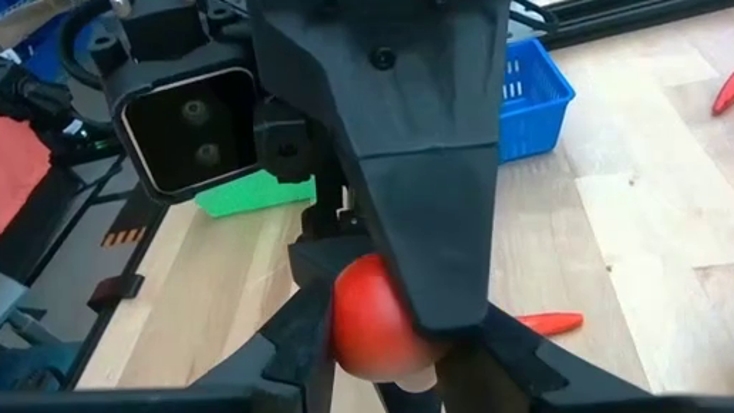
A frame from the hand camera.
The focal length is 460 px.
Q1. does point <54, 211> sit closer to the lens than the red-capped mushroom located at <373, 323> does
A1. no

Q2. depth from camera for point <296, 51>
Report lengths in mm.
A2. The camera is 98 millimetres from point <296, 51>.

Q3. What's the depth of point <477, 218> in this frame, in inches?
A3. I'd say 3.4 inches.

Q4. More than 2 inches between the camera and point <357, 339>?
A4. yes

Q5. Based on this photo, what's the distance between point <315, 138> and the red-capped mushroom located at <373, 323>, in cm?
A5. About 8.1 centimetres.

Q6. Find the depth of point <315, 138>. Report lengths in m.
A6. 0.149 metres or so.

